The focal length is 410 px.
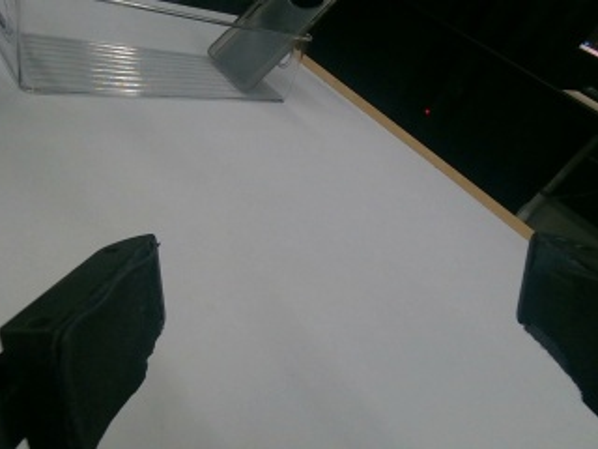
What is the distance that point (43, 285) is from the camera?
0.612 feet

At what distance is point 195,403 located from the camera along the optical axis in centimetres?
17.2

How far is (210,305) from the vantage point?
212 mm

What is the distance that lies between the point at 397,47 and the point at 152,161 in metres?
1.436

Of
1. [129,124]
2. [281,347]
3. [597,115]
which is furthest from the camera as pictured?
[597,115]

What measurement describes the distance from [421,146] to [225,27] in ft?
1.117

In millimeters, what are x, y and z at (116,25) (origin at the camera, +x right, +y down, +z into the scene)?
(-137, -150, 305)

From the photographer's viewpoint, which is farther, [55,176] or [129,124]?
[129,124]

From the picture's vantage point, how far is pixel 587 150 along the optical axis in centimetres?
142.1

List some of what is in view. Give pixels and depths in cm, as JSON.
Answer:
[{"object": "tray", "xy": [124, 75], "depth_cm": 34.4}]

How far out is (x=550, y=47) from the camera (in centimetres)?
138.7

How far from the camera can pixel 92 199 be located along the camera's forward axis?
0.777 feet

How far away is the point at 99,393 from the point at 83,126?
0.871 feet

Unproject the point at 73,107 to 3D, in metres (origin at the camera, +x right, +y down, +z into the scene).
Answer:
(-0.163, -0.085, 0.295)

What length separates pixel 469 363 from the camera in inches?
9.92

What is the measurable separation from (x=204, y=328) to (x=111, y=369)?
134 millimetres

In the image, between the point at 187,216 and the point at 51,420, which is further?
the point at 187,216

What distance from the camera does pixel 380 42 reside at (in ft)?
4.939
